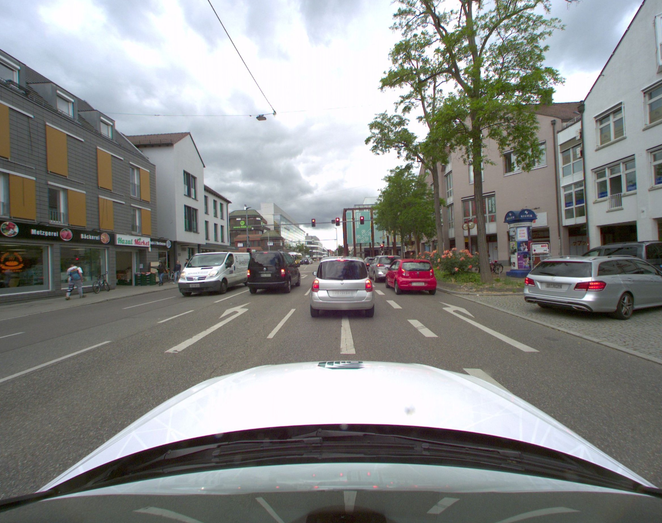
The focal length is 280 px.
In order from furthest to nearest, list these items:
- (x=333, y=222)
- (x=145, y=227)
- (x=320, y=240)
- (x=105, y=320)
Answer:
(x=320, y=240), (x=333, y=222), (x=145, y=227), (x=105, y=320)

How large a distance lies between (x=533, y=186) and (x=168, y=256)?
1378 inches

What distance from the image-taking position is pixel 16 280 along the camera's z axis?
12.8m

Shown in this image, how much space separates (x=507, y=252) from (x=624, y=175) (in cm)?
1029

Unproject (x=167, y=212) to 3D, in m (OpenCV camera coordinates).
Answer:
(-13.94, -4.15, 23.74)

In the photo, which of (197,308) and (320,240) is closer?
(197,308)

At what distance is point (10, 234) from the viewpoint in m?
11.7

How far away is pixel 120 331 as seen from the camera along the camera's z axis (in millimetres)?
6171

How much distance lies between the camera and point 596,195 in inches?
720

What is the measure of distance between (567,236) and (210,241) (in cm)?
3732

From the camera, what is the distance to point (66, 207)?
562 inches

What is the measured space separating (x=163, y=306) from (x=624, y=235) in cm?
3221

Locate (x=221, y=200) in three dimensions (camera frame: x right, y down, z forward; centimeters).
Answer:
(-1550, -843, 3913)

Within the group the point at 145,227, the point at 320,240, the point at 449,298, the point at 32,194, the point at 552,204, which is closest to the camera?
the point at 449,298

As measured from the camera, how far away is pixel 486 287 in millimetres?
10747

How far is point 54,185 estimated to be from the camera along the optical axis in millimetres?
13628

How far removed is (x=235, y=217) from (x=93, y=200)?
215ft

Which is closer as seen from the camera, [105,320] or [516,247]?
[105,320]

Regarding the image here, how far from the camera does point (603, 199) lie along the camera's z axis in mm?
17839

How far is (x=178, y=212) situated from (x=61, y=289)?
11.7 m

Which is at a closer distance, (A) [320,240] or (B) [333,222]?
(B) [333,222]

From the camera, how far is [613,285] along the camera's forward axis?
20.4ft

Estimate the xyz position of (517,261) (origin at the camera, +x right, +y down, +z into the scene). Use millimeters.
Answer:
(11532, 14, 16809)
